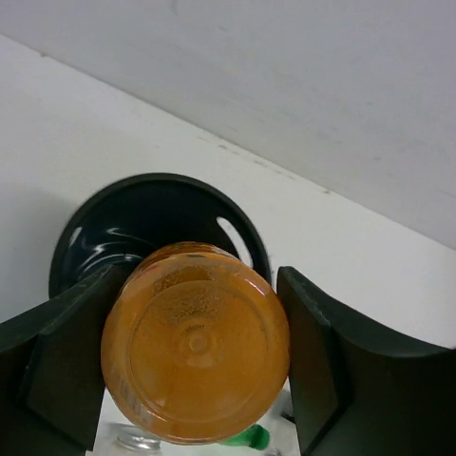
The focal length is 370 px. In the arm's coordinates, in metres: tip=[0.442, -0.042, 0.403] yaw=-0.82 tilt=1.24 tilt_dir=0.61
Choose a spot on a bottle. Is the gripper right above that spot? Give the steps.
Bottle: at (195, 341)
Going straight down, the gripper lands at: (198, 273)
Error right in the image: about -0.006 m
Error up in the image: about -0.027 m
Image right, in the arm's axes = (cos(yaw), sin(yaw)) = (cos(-0.82), sin(-0.82)) = (0.682, -0.731)
Image up, in the arm's axes = (-sin(yaw), cos(yaw)) = (0.731, 0.682)
Move = error right * image right + error up * image up = -0.006 * (0.682, -0.731) + (-0.027) * (0.731, 0.682) = (-0.024, -0.014) m
New position = tip + move = (0.442, -0.042) + (-0.024, -0.014) = (0.418, -0.056) m
Length of the move = sqrt((-0.024)^2 + (-0.014)^2) = 0.028 m
Lined up (within 0.02 m)? 0.028 >= 0.02, so no
